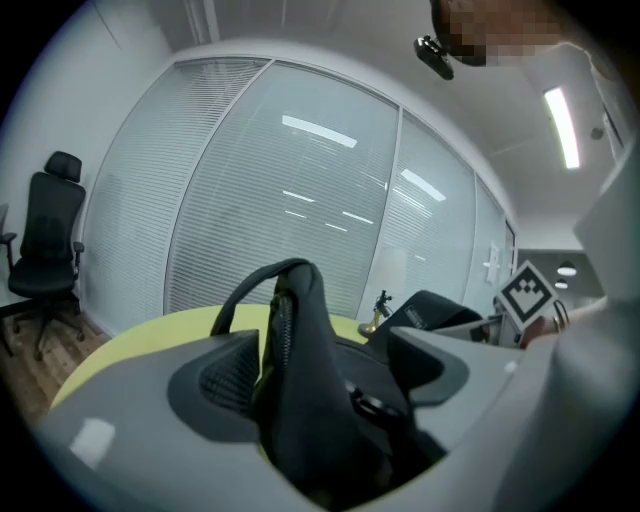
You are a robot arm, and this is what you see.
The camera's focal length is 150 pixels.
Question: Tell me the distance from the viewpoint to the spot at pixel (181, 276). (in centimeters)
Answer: Approximately 61.1 cm.

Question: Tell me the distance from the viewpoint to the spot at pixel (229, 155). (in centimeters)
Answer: Approximately 65.0 cm.

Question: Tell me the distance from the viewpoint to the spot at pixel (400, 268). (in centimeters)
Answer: Approximately 56.2 cm.

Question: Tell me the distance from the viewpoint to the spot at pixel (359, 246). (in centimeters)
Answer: Approximately 83.1 cm.

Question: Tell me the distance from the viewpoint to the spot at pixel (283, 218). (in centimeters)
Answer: Approximately 73.3 cm.

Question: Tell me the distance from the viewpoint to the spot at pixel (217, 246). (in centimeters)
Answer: Approximately 65.9 cm.

